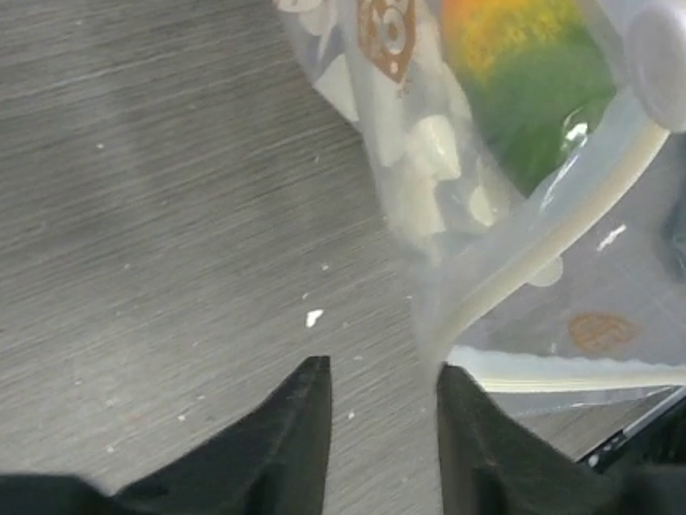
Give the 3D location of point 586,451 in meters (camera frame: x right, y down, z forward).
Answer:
(0.183, 0.145, 0.456)

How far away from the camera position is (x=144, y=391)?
0.302 meters

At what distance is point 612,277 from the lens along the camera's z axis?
44.7 cm

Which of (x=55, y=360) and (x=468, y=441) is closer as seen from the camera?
(x=468, y=441)

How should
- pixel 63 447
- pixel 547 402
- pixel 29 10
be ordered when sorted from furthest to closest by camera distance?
pixel 547 402 → pixel 63 447 → pixel 29 10

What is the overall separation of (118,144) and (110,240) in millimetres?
42

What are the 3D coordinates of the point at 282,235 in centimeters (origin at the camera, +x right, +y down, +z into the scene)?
(-3.0, -1.1, 32.7)

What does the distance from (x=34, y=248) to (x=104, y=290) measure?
3.3cm

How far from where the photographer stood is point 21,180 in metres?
0.272

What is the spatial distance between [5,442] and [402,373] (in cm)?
20.2

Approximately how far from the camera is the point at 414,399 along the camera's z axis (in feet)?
1.232

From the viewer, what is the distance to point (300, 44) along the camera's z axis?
1.045ft

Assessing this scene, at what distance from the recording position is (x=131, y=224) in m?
0.293

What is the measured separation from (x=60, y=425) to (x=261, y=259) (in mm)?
118

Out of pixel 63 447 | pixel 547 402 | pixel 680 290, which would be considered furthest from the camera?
pixel 680 290

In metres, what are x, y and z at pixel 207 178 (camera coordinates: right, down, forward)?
(-0.063, -0.036, 0.307)

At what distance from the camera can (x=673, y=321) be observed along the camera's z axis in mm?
486

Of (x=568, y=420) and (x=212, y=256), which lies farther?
(x=568, y=420)

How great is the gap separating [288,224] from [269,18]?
9.8 centimetres

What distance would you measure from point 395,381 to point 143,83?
205 mm

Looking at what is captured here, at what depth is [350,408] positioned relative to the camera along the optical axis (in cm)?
35.5

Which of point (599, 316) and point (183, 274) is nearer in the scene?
point (183, 274)

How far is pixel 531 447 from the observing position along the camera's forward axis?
0.088m
